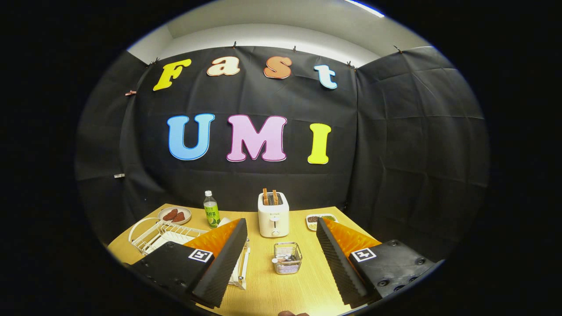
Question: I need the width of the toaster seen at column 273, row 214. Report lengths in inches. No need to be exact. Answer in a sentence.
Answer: The toaster seen at column 273, row 214 has a width of 5in.

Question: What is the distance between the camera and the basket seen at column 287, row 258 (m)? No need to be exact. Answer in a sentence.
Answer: The basket seen at column 287, row 258 has a depth from the camera of 0.36m.

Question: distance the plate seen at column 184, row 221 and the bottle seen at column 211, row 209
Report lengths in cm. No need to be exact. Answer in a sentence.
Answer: The distance from the plate seen at column 184, row 221 to the bottle seen at column 211, row 209 is 20cm.

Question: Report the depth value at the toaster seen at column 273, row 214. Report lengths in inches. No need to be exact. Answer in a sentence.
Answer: Measured from the camera, the toaster seen at column 273, row 214 is 19in away.

